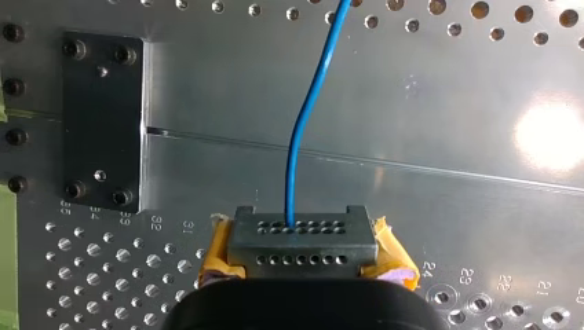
how long the dark bolted plate is, in mm?
Approximately 98 mm
From where this photo was taken, how far away is the dark bolted plate, in mm?
Approximately 237 mm
